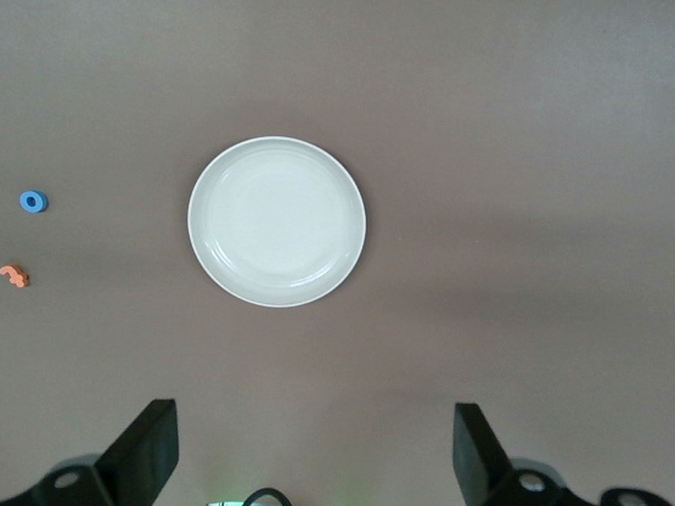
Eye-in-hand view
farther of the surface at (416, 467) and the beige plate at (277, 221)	The surface at (416, 467)
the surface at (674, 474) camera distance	26.7 in
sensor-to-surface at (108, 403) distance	24.9 in
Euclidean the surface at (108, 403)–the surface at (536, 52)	26.8 in
